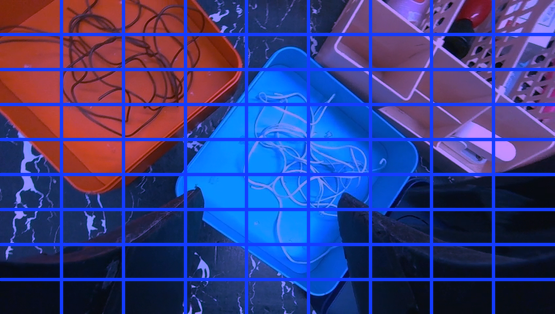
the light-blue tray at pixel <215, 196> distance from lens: 31 cm.
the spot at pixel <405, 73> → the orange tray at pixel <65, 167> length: 33 cm.
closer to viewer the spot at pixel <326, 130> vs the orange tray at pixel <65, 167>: The orange tray at pixel <65, 167>.
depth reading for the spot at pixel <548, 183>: 15 cm.
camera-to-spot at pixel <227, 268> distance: 31 cm.
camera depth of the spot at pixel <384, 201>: 30 cm.
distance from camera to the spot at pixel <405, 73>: 28 cm.
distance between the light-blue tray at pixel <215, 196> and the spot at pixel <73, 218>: 15 cm.
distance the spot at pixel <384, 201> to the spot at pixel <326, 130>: 10 cm.
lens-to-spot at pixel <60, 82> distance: 28 cm.
